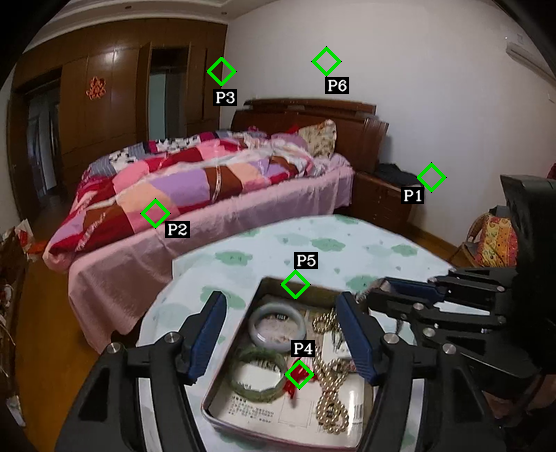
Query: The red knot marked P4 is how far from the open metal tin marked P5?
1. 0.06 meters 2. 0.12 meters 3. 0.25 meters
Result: 2.
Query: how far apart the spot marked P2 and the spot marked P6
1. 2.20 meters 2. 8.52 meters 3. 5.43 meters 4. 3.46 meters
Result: 1.
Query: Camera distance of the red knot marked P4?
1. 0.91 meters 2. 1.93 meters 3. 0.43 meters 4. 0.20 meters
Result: 4.
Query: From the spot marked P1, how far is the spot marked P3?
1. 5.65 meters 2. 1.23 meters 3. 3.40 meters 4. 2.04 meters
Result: 3.
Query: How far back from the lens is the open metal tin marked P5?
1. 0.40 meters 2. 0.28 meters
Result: 2.
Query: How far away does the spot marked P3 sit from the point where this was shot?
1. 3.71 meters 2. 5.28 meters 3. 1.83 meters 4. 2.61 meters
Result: 4.
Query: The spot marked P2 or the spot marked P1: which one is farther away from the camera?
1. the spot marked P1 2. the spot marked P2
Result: 1.
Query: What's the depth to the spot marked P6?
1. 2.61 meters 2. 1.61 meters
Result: 2.
